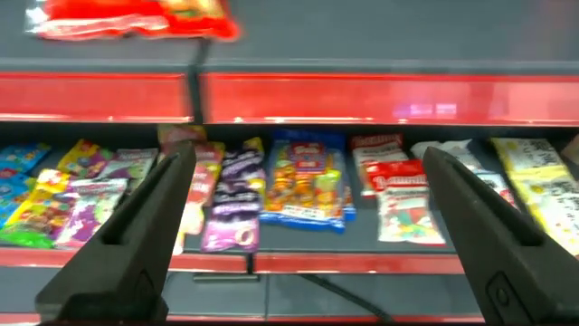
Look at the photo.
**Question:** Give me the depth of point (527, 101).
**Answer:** 7.9 in

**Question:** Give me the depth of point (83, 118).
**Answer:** 8.5 in

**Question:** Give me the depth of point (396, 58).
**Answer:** 7.9 in

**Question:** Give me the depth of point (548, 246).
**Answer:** 3.1 in

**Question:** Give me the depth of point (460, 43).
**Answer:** 8.4 in

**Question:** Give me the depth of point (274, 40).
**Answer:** 8.5 in

